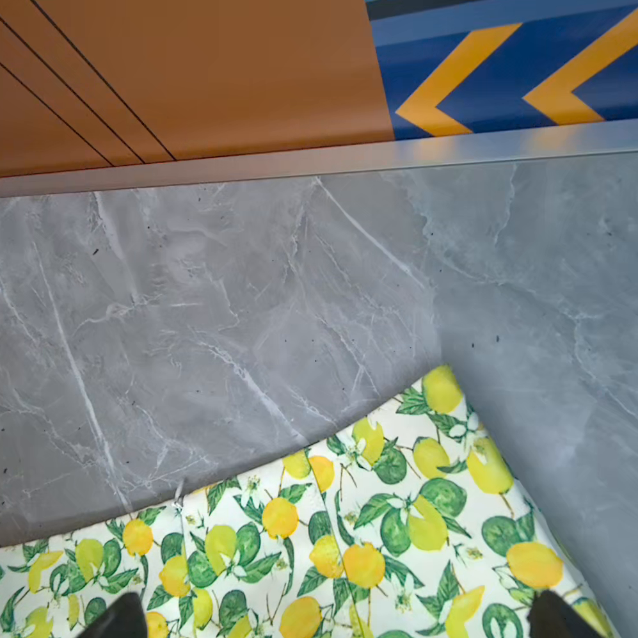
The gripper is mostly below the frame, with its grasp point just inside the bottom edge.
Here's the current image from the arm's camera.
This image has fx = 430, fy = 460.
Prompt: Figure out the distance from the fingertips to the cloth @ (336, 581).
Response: about 15.0 cm

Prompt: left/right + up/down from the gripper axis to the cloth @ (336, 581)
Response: left 0.2 cm, down 11.2 cm

